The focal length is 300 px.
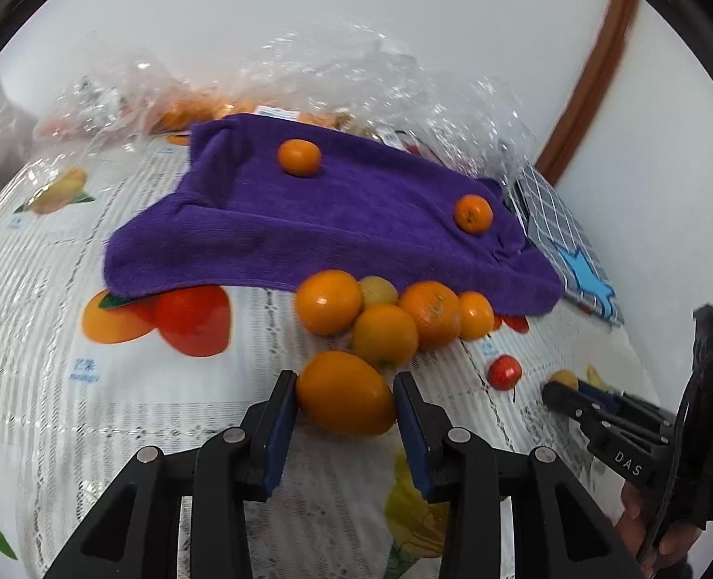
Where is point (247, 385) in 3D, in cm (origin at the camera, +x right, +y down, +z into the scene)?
(-4.8, 4.2, 12.1)

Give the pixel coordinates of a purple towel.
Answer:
(302, 220)

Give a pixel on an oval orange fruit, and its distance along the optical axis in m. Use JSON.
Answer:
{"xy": [346, 393], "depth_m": 0.101}

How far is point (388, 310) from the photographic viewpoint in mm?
147

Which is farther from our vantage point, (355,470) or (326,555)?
(355,470)

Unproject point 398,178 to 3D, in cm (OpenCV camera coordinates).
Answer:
(5.0, -13.4, 33.9)

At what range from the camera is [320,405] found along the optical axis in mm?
101

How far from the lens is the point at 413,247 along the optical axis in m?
0.18

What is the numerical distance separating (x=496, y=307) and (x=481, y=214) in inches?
4.46

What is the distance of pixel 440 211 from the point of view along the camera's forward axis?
30.9cm

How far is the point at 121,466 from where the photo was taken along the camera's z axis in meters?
0.07

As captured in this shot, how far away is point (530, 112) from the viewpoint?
0.51 m

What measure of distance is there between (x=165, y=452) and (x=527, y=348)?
0.26 m

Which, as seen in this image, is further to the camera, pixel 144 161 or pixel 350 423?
pixel 144 161

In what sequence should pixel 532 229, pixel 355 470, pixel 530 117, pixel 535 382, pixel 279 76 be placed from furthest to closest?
pixel 530 117 → pixel 532 229 → pixel 279 76 → pixel 535 382 → pixel 355 470

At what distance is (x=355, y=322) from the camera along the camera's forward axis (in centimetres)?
14.8

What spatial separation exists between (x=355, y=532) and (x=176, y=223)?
0.16 meters

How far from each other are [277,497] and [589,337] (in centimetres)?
36.9

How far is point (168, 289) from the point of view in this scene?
0.14m
